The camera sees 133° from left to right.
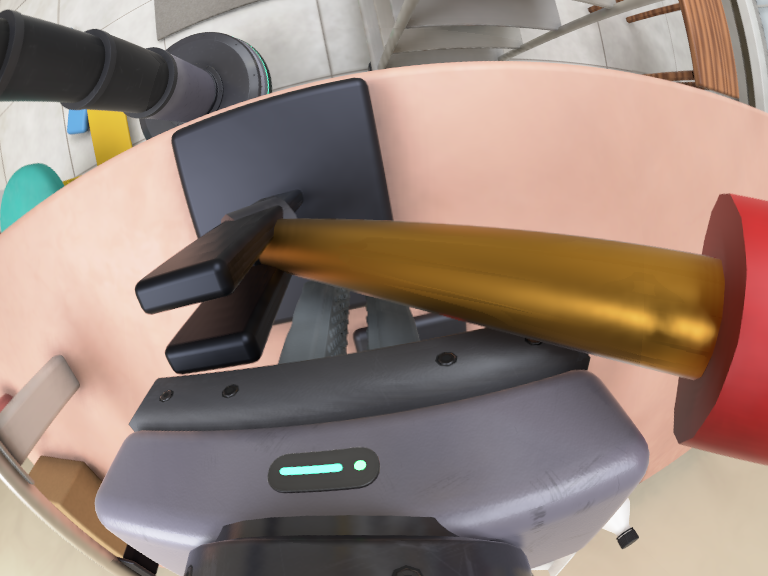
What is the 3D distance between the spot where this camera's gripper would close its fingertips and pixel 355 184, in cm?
5.7

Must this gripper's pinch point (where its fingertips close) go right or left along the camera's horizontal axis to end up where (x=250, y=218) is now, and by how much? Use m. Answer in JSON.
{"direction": "left", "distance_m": 0.037}

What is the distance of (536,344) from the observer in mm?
67

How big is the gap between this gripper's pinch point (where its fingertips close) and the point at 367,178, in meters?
0.061

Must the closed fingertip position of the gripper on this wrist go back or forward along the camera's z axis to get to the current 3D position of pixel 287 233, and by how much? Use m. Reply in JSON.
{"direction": "back", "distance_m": 0.074}

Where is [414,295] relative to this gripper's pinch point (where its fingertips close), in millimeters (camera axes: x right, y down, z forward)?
(22, 14, -111)

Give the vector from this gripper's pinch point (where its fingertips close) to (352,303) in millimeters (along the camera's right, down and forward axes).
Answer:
(-8, 23, 52)

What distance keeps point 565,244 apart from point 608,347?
1.9 centimetres

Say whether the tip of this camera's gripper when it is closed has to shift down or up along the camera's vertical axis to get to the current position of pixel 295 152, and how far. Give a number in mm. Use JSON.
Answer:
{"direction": "up", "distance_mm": 73}

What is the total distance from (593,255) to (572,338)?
0.015 meters

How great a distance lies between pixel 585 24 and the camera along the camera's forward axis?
0.452m

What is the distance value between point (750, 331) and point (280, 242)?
0.400 feet

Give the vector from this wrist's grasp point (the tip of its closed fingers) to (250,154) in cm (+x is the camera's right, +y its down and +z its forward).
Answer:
(-7.0, -7.3, 0.3)

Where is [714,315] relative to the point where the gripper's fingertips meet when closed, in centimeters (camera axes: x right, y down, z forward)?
(6.3, 1.6, -15.4)

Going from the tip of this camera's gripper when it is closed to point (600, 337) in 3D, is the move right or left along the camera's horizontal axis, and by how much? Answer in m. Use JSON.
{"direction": "right", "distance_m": 0.050}

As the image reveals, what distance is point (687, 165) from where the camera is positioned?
0.813 ft

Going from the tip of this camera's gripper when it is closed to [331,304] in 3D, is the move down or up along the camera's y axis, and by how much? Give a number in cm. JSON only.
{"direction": "down", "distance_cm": 1.8}

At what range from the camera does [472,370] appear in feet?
0.210

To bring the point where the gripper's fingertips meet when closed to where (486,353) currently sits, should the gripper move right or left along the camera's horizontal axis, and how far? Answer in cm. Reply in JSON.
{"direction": "right", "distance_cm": 3.7}

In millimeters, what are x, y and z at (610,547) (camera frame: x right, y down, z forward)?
(580, 664, 519)
